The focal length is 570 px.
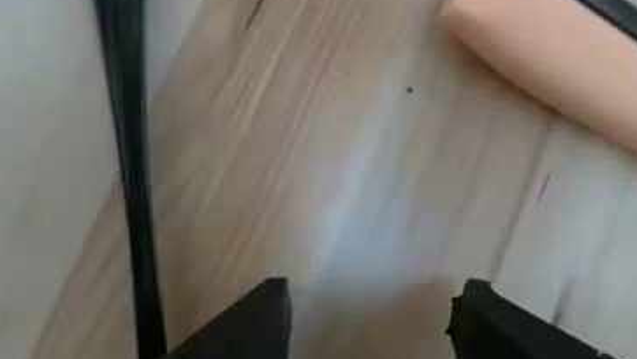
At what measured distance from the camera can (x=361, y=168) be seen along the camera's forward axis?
0.109m

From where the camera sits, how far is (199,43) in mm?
106

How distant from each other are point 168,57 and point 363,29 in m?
0.037

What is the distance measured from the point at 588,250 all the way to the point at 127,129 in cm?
9.3

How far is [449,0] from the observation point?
0.107 meters

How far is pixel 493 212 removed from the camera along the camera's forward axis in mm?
113

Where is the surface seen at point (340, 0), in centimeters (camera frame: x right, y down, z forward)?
(0.4, -3.4, 11.1)

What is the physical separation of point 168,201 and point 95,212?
0.013 metres

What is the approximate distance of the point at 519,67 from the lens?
10.8cm

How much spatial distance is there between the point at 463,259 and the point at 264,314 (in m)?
0.044

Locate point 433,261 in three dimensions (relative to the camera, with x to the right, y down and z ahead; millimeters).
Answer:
(22, 16, 110)

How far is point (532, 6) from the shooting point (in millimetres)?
107

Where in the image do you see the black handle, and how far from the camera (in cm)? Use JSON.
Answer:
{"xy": [127, 99], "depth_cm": 10.2}

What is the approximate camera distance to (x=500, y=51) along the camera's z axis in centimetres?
10.7

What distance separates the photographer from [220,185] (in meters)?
0.104
